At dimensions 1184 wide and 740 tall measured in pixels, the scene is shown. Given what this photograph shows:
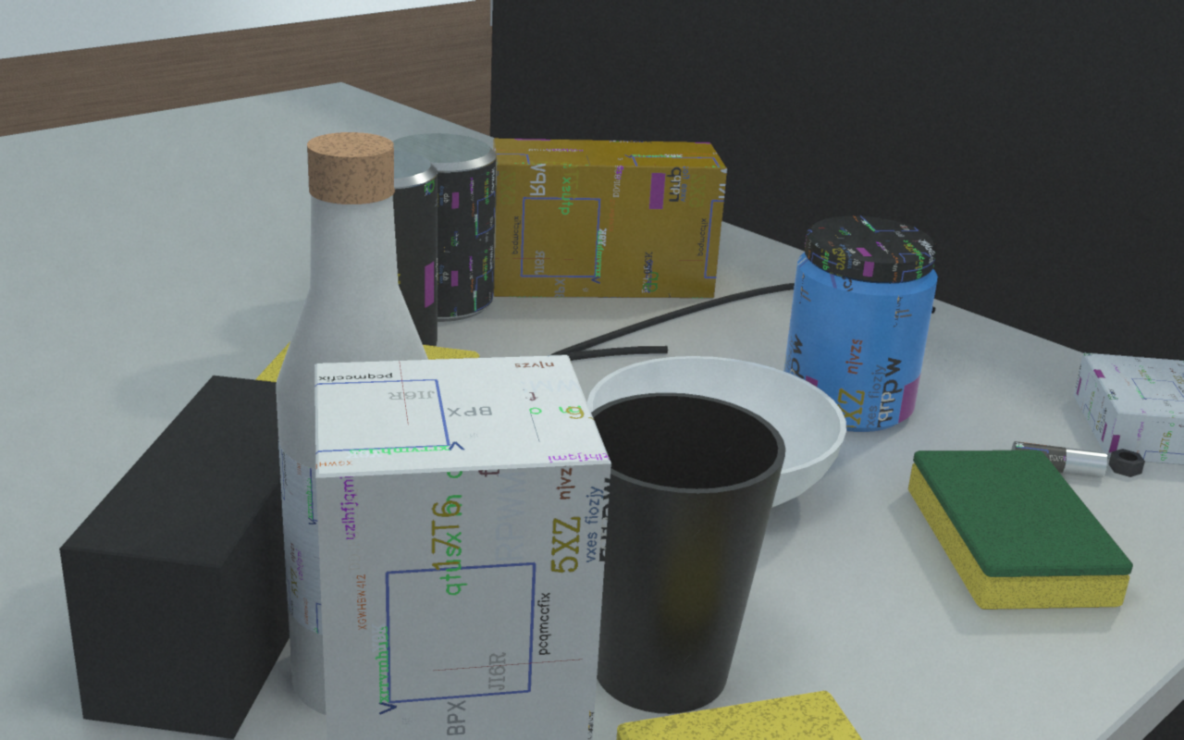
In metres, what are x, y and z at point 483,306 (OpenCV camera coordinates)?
(-0.073, -0.043, 0.920)

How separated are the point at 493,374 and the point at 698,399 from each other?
0.559ft

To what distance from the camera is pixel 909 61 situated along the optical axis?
120.7 cm

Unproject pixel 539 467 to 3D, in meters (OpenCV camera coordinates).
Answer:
(-0.014, 0.027, 0.373)

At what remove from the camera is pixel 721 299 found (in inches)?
37.71

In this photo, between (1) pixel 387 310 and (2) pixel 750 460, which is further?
(2) pixel 750 460

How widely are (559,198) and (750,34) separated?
0.486m

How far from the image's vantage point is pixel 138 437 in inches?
29.46

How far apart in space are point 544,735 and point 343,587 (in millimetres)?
83

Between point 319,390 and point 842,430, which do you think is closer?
point 319,390

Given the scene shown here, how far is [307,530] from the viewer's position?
51.7cm

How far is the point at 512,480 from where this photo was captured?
374mm

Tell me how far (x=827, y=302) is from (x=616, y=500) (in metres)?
0.292

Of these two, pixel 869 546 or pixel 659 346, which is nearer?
pixel 869 546

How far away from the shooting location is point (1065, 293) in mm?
1159

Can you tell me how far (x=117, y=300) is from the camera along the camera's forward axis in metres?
0.914

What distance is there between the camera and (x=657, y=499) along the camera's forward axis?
19.97 inches
